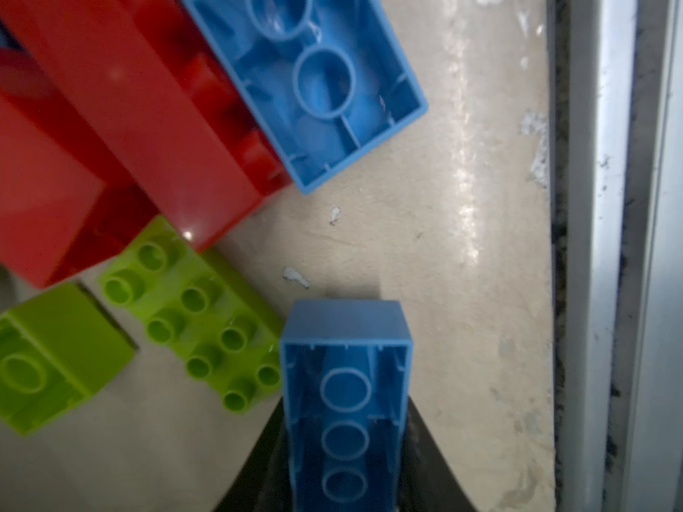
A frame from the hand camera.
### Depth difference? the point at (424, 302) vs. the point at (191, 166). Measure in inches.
1.6 inches

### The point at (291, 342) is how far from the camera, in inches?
2.7 inches

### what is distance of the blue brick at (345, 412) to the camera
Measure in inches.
3.0 inches

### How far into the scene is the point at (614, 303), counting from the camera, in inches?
3.8 inches

